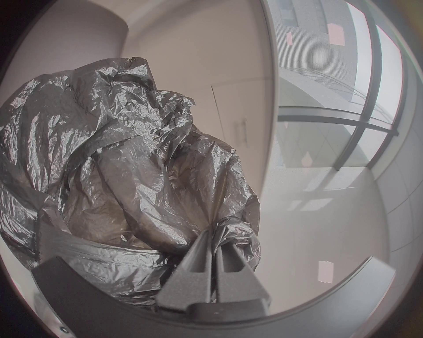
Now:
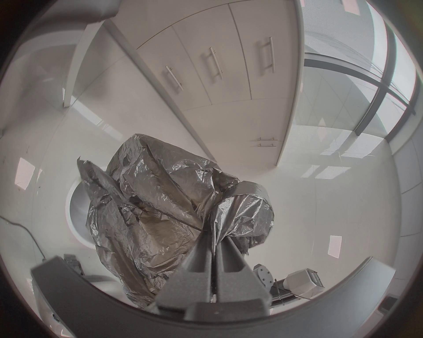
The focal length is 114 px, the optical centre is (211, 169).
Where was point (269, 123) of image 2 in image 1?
[246, 178]
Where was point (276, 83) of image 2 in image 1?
[250, 151]
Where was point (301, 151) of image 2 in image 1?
[282, 192]
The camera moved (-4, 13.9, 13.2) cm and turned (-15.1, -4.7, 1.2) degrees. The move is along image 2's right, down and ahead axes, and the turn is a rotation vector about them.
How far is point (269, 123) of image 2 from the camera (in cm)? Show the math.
In image 1: (246, 178)
Lens distortion: too large to triangulate
Depth ≈ 63.8 cm
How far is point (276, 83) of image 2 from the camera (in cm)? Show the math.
In image 1: (250, 151)
Lens distortion: too large to triangulate
Depth ≈ 39.3 cm
